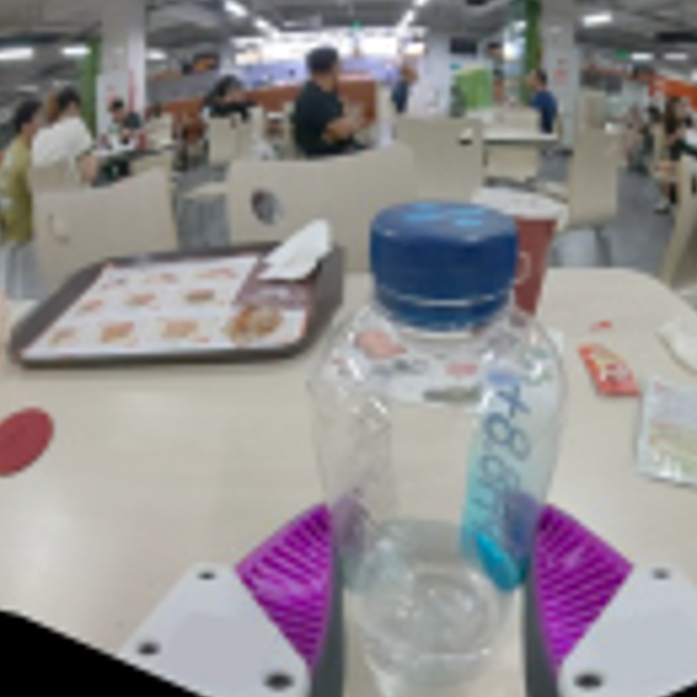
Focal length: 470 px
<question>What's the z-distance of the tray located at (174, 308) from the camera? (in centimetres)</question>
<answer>52.6 centimetres, roughly.</answer>
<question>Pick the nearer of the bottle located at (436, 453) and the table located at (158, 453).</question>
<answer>The bottle, it seems.</answer>
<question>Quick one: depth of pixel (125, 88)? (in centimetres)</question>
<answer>Around 569.0 centimetres.</answer>
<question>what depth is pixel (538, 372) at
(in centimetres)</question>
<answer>It's roughly 8.4 centimetres from the lens.</answer>
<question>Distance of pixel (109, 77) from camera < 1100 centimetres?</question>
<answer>yes</answer>
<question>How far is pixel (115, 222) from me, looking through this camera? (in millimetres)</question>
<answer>806 millimetres.</answer>
